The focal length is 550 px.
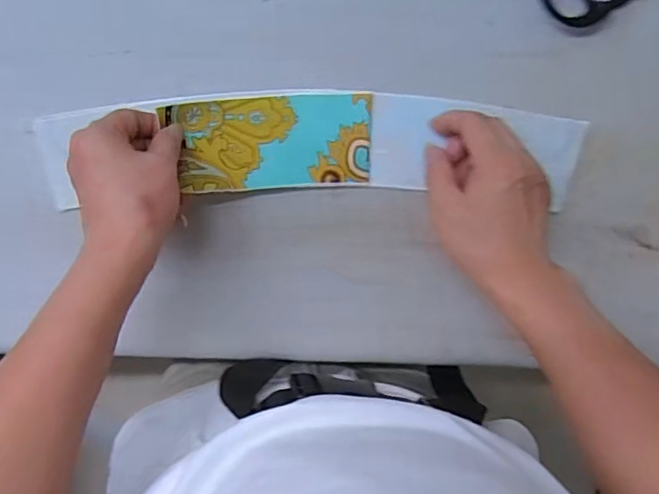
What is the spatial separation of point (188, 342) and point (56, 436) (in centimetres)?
16.1

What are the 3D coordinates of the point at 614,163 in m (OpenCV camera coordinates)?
(0.231, -0.068, 0.474)

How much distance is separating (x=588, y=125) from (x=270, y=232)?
0.270 metres

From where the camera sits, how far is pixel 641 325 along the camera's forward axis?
0.482m

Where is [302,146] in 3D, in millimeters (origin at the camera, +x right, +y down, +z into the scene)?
(-22, -80, 436)

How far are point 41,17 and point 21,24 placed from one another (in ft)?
0.054

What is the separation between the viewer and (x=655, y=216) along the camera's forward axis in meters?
0.478

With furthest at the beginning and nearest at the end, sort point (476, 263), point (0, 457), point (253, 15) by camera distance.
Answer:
1. point (253, 15)
2. point (476, 263)
3. point (0, 457)

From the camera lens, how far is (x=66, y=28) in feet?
1.386

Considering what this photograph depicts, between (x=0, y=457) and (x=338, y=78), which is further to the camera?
(x=338, y=78)

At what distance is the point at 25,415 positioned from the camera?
0.267 metres

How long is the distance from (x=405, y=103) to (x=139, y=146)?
0.686 feet

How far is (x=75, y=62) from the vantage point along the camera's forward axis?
42.7cm

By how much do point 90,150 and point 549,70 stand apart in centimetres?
36.2

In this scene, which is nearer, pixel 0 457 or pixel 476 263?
pixel 0 457

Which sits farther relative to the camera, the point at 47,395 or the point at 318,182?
the point at 318,182

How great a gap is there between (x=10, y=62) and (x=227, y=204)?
0.205 metres

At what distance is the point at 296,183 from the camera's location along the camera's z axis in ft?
1.434

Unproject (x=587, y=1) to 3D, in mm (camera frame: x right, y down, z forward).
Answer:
(200, -193, 452)

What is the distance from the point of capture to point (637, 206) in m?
0.477

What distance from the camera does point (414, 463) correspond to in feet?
0.814

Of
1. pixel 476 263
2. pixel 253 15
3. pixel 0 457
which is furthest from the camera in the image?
pixel 253 15

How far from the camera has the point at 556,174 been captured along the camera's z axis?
466mm
